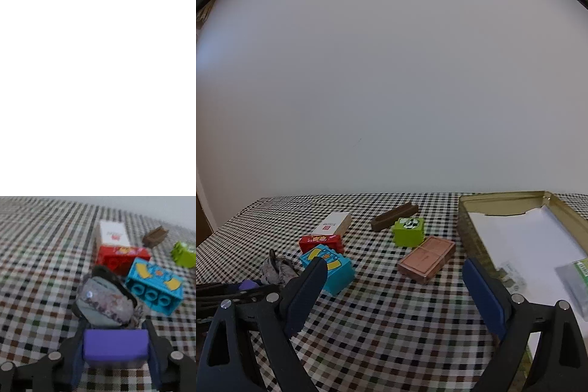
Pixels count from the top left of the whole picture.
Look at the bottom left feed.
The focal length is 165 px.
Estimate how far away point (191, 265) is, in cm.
26.0
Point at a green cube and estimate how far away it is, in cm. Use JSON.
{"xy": [185, 254], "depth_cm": 24.5}
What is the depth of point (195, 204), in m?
0.37
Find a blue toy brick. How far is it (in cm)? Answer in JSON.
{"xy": [153, 287], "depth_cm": 15.9}
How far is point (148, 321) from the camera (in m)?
0.11
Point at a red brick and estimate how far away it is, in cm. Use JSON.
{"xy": [120, 258], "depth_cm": 18.1}
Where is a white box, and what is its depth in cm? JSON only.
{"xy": [113, 234], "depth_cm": 22.0}
